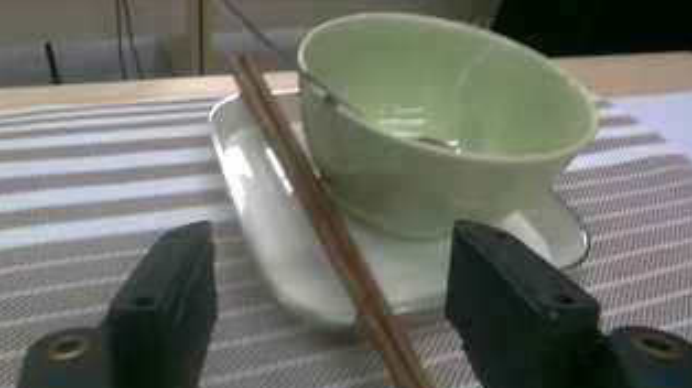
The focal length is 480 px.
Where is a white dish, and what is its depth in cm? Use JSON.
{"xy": [408, 263], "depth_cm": 20.5}
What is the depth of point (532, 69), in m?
0.22
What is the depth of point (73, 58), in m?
1.62
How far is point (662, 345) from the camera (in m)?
0.06
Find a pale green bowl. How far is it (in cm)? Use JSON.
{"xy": [433, 78], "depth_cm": 24.3}
